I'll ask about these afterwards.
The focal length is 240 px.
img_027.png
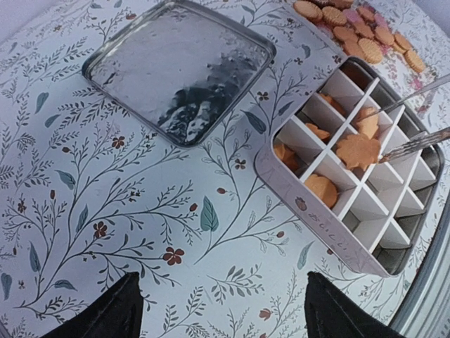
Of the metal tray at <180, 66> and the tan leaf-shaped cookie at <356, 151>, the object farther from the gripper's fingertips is the metal tray.
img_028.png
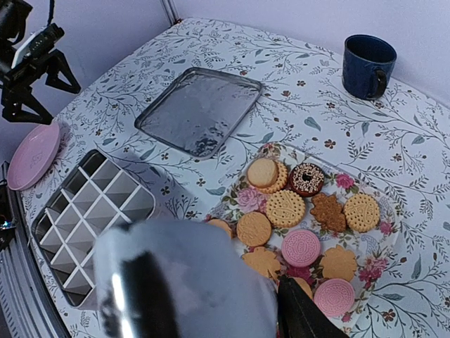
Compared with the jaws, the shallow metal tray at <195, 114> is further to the left in the image.
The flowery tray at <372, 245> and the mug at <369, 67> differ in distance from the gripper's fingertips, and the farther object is the mug.
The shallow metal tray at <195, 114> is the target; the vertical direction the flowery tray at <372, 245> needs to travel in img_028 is up.
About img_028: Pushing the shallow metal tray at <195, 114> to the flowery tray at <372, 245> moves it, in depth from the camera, closer
